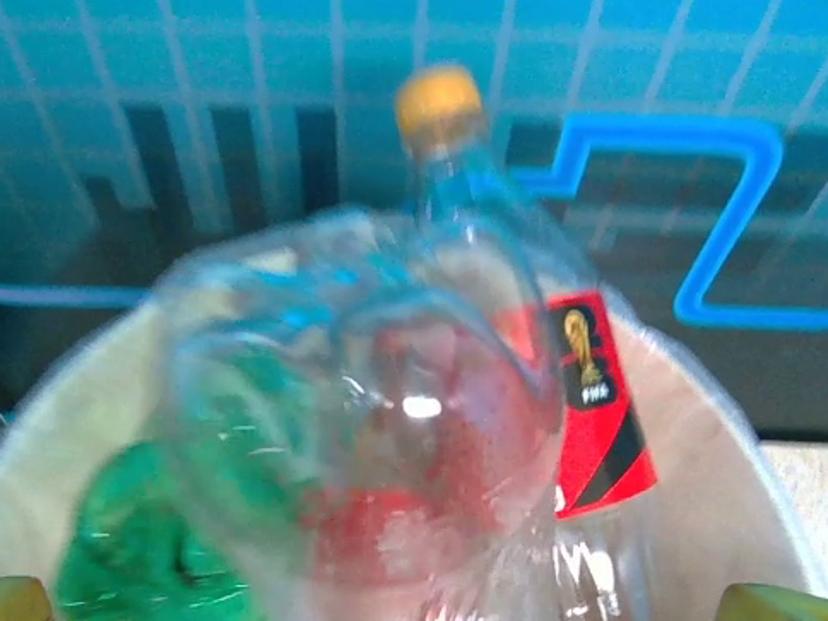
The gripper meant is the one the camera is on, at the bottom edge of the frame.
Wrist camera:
Prompt: Gripper needs to go left or right to reach the bottle seen at <608, 459>?
Response: To reach the bottle seen at <608, 459>, the hand has to go right.

Prompt: What is the forward (approach-axis) distance from the jaw tips to the bottle seen at <608, 459>? Give it in meters.
Response: For the fingertips to be even with the bottle seen at <608, 459>, the arm must advance 0.097 metres.

